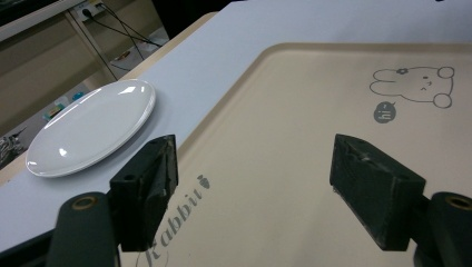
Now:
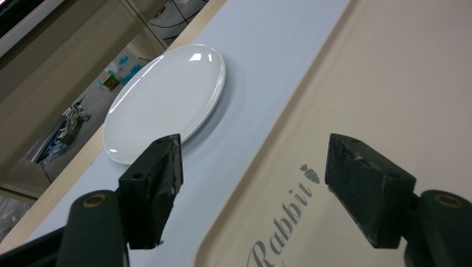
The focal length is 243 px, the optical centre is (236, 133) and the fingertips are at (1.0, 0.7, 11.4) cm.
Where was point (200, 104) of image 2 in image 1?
[128, 126]
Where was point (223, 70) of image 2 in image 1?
[152, 99]
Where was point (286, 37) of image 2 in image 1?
[211, 80]
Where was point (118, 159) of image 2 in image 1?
[35, 171]
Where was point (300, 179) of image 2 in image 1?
[195, 186]
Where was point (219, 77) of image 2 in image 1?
[148, 105]
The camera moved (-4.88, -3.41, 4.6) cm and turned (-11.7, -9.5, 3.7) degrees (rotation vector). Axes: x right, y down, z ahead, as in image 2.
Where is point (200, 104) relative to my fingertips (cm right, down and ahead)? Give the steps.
Same point in image 1: (128, 126)
Lens distortion: small
Corrected for the turn = (128, 126) rotated by (11.7, 9.5, -3.7) degrees = (170, 83)
Shift in x = 170 - 200 = -30 px
Pixels from centre = 170 - 236 = -66 px
Depth = (focal length * move right - pixels from centre * move ahead) / shift = (243 * (-4.88) - (-66) * 4.6) / (-30) = (-1185.84 - (-303.6)) / (-30) = -882.24 / (-30) = 29.4 cm
Right of the camera = (x - centre x) * depth / focal length = (200 - 236) * 29.4 / 243 = -4.4 cm
Down from the camera = (y - centre y) * depth / focal length = (104 - 133) * 29.4 / 243 = -3.5 cm
Offset = (right, down, depth) - fingertips = (-4.4, -3.5, 29.4) - (1.0, 0.7, 11.4) = (-5.4, -4.2, 18.0) cm
If I closed now, would that point be between the fingertips? no
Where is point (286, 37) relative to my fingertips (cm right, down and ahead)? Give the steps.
Same point in image 1: (211, 80)
Lens distortion: small
Corrected for the turn = (211, 80) rotated by (11.7, 9.5, -3.7) degrees = (246, 26)
Shift in x = 246 - 286 = -40 px
Pixels from centre = 246 - 236 = 10 px
Depth = (focal length * move right - pixels from centre * move ahead) / shift = (243 * (-4.88) - 10 * 4.6) / (-40) = (-1185.84 - 46) / (-40) = -1231.84 / (-40) = 30.8 cm
Right of the camera: about 6.5 cm
Down from the camera: about -12.3 cm
Offset = (right, down, depth) - fingertips = (6.5, -12.3, 30.8) - (1.0, 0.7, 11.4) = (5.5, -13.0, 19.4) cm
If I closed now, would that point be between the fingertips? no
